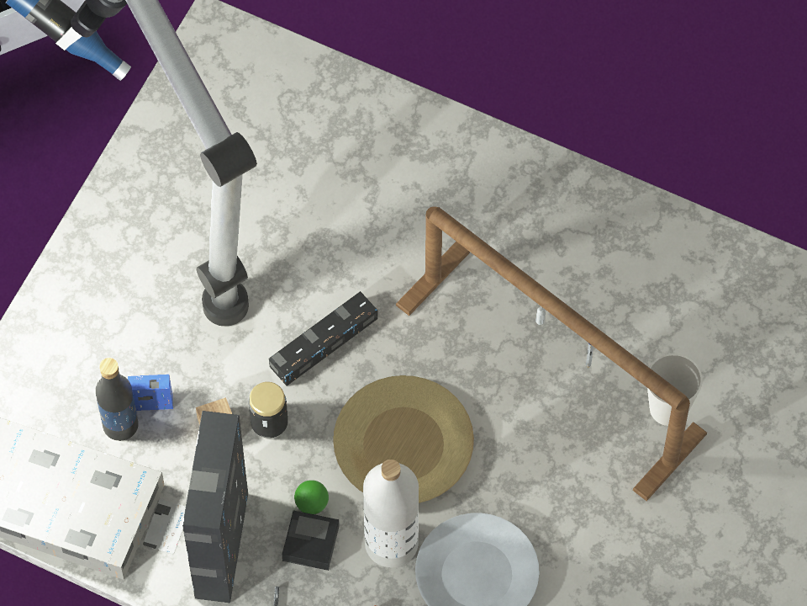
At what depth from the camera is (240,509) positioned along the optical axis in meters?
5.106

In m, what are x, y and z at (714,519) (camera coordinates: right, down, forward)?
(0.513, 0.357, 5.178)

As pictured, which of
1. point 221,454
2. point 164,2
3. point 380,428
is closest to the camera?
point 221,454

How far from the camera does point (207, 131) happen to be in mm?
4779

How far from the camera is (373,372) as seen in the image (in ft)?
17.375

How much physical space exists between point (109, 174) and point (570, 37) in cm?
140.3

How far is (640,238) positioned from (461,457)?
522 millimetres

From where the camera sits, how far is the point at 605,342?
5.038 m

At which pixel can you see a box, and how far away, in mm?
(215,507), 4842 mm

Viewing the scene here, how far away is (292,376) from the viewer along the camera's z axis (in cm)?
527.1

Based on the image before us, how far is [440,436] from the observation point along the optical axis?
5.240 meters

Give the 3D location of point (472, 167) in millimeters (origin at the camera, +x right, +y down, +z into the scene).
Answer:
(119, -237, 5469)

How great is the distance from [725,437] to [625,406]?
0.174 m

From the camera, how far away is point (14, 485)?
5.146 meters

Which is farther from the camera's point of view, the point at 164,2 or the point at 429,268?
the point at 164,2

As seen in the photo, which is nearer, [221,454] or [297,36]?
[221,454]

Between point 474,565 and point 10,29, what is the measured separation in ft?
5.715

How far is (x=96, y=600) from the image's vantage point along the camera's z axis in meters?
5.975
